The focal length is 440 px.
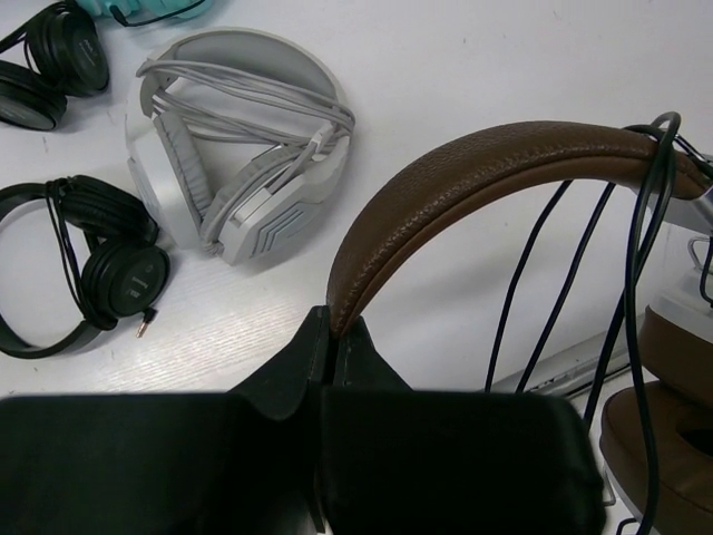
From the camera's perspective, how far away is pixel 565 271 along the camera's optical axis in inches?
17.36

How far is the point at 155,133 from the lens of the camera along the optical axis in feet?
1.08

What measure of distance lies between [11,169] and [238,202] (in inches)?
10.03

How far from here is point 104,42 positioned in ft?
1.43

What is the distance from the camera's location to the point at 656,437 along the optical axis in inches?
6.26

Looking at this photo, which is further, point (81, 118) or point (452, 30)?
point (452, 30)

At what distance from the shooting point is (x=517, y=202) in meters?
0.45

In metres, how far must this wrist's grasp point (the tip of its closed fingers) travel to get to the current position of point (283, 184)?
0.20

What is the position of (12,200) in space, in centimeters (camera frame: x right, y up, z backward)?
(-29.5, 6.1, -37.1)

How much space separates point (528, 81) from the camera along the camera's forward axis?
0.47 meters

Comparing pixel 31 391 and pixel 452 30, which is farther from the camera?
pixel 452 30

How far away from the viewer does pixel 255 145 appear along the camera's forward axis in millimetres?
432

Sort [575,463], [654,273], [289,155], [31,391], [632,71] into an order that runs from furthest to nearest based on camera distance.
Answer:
[632,71]
[654,273]
[31,391]
[289,155]
[575,463]

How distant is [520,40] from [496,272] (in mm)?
266

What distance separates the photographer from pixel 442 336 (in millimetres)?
418

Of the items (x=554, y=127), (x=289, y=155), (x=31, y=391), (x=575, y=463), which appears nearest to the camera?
(x=575, y=463)

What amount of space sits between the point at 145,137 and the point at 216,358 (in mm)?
195

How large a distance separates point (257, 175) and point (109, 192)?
0.419 ft

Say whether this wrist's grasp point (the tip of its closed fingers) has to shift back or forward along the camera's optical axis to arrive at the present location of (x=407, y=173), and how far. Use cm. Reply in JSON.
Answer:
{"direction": "back", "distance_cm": 2.6}

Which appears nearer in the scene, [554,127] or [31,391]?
[554,127]

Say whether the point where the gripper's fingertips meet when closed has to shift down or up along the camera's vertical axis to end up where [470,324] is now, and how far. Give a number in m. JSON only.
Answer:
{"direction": "down", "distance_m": 0.035}

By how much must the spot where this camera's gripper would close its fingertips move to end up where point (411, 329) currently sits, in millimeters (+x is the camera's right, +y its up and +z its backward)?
(58, -38, -267)

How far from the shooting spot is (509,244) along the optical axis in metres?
0.44

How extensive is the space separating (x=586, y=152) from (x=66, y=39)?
1.429ft

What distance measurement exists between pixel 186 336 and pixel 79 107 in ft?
0.81

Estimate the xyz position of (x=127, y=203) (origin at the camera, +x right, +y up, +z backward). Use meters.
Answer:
(-0.187, 0.055, -0.354)

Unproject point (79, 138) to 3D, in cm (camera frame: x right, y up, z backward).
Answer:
(-26.7, 12.8, -41.7)
